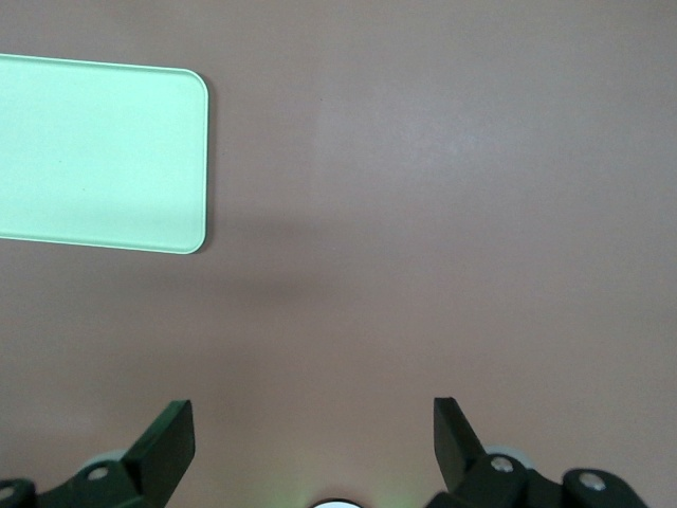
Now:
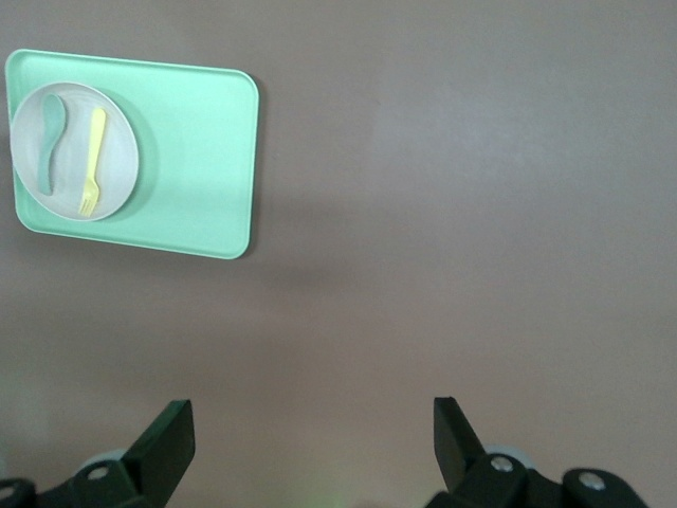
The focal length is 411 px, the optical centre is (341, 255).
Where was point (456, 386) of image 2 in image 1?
[409, 365]
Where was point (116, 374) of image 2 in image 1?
[74, 377]
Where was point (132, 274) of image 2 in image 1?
[87, 274]
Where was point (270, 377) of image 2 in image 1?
[231, 369]
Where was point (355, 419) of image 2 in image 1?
[316, 404]
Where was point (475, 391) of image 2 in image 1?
[427, 368]
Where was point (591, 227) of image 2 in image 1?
[522, 208]
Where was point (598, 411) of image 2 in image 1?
[538, 378]
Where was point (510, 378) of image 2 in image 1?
[458, 353]
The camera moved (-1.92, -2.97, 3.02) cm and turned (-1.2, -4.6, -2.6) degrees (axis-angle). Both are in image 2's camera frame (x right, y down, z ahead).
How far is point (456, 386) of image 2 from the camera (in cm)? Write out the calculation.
Match in image 1: (409, 365)
Lens distortion: small
Without the rotation = (409, 365) rotated by (1.2, 4.6, 2.6) degrees = (438, 361)
Shift in y = 361 - 386 = -25 px
Pixels from centre = 361 - 255 = 106 px
Depth = (focal length * move down - pixels from centre * move ahead) / shift = (411 * (-2.97) - 106 * 3.02) / (-25) = (-1220.67 - 320.12) / (-25) = -1540.79 / (-25) = 61.6 cm
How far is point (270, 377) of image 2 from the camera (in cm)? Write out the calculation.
Match in image 1: (231, 369)
Lens distortion: small
Without the rotation = (231, 369) rotated by (1.2, 4.6, 2.6) degrees = (261, 354)
Shift in y = 354 - 377 = -23 px
Pixels from centre = 354 - 255 = 99 px
Depth = (focal length * move down - pixels from centre * move ahead) / shift = (411 * (-2.97) - 99 * 3.02) / (-23) = (-1220.67 - 298.98) / (-23) = -1519.65 / (-23) = 66.1 cm
